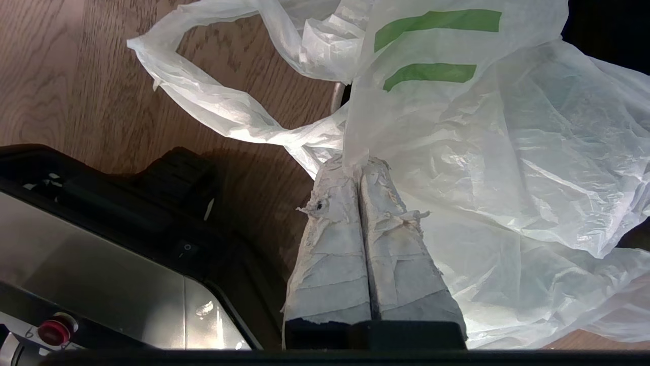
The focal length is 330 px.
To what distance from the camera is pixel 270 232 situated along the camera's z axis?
0.564 metres

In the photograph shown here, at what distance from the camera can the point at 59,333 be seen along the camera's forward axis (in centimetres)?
29.5

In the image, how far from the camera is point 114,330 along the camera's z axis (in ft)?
1.016

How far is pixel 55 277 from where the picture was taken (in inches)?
11.66

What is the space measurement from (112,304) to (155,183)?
0.517 ft

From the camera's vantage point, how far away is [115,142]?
0.566 meters

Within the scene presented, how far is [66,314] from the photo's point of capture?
309 mm

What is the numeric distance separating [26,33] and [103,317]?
467 mm

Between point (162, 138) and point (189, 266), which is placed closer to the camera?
point (189, 266)

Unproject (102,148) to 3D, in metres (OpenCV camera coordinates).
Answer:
(-0.394, -0.064, 0.572)

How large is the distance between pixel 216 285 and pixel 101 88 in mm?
434

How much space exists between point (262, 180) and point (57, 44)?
0.373 meters

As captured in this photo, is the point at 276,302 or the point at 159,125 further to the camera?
the point at 159,125

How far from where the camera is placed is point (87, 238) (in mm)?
281

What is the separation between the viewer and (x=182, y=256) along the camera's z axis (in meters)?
0.304

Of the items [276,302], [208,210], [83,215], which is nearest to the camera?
[83,215]

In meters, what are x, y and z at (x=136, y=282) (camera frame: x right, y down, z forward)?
(-0.169, 0.087, 0.290)
